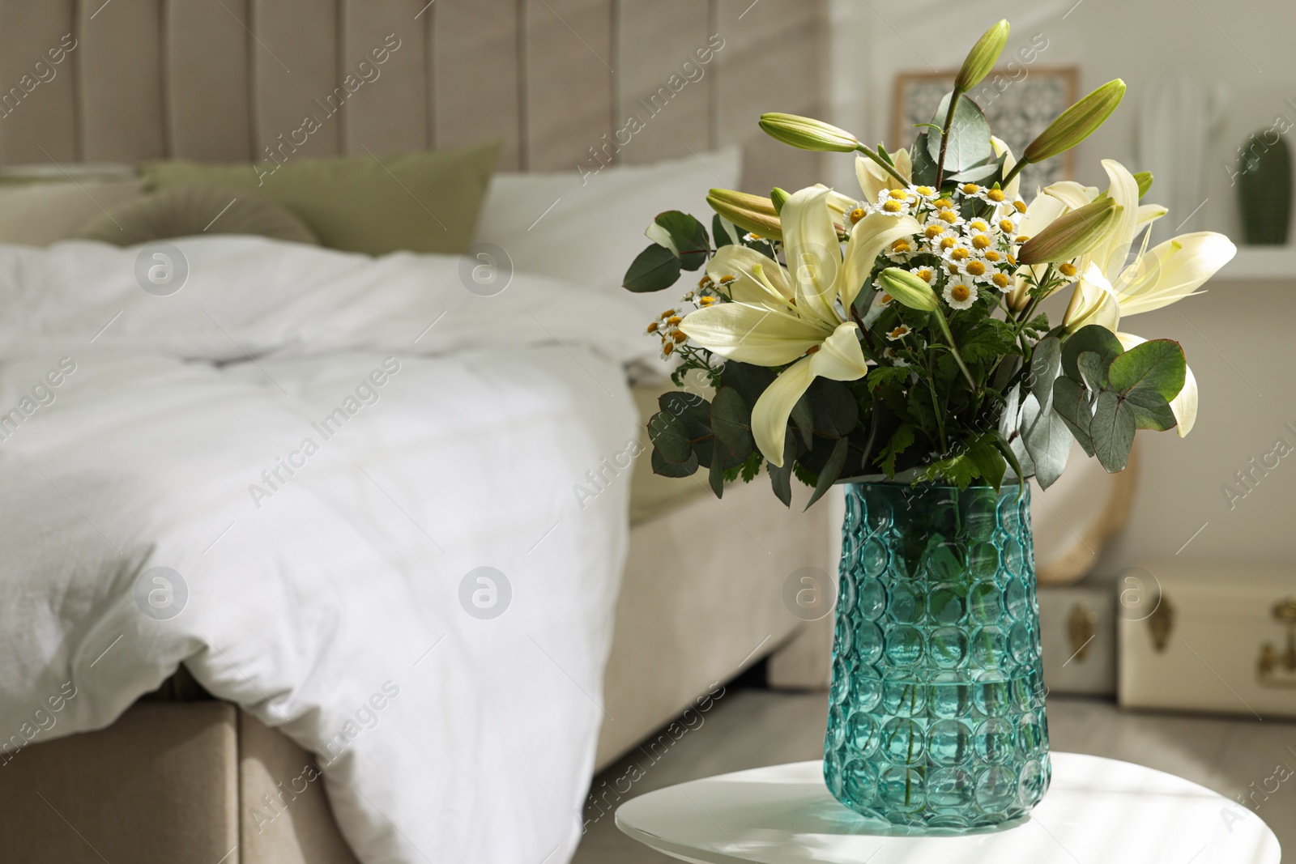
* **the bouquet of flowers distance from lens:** 1.37 m
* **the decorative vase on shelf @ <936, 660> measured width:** 0.15 m
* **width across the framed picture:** 0.27 m
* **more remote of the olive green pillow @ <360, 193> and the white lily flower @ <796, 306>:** The olive green pillow
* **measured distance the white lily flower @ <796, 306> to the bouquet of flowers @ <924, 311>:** 0.09 m
